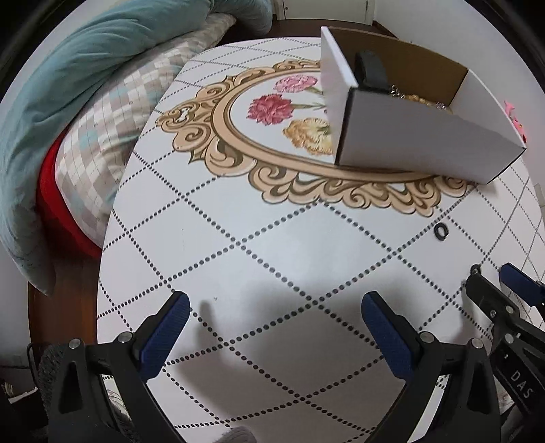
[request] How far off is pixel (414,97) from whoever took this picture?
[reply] Approximately 15.7 centimetres.
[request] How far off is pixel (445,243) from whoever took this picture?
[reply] Approximately 12.1 centimetres.
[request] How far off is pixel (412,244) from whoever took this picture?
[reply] Approximately 12.5 centimetres.
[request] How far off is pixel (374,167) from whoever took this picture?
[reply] Approximately 14.4 centimetres.
